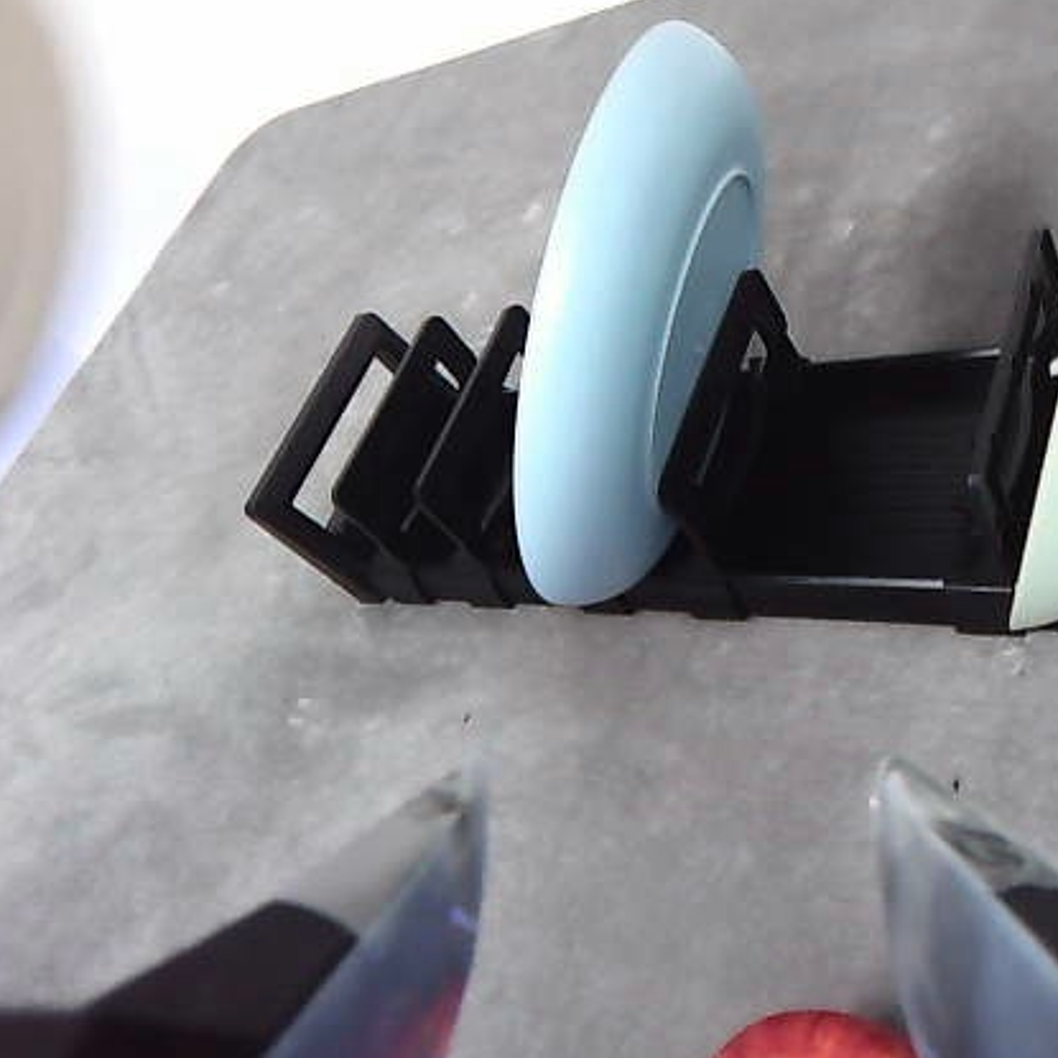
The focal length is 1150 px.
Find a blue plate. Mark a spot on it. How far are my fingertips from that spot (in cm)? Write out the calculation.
Where the fingertips would meet: at (684, 794), depth ≈ 13.4 cm
Blue plate: at (656, 225), depth ≈ 31.9 cm
Ahead = object depth − fingertip depth = 31.9 − 13.4 = 18.5 cm
Right of the fingertips ≈ -0.8 cm
Down from the fingertips ≈ -12.2 cm
Straight-line distance = √(ahead² + right² + down²) = √(18.5² + (-0.8)² + (-12.2)²) = 22.2 cm
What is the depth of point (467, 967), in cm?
12.1
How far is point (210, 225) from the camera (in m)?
0.93
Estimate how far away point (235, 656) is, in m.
0.59
